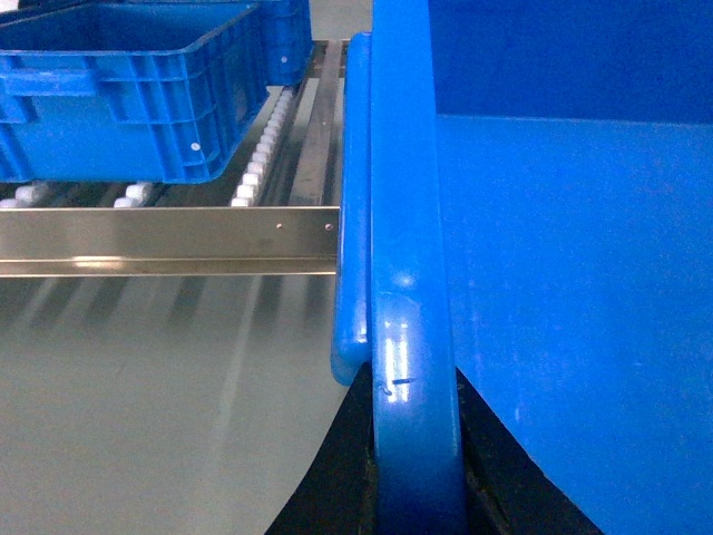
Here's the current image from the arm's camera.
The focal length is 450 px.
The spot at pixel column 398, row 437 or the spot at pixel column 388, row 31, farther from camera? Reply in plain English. the spot at pixel column 388, row 31
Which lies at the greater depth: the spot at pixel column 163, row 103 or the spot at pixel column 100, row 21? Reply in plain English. The farther one is the spot at pixel column 100, row 21.
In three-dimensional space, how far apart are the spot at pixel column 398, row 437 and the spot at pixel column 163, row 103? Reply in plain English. Roughly 570mm.
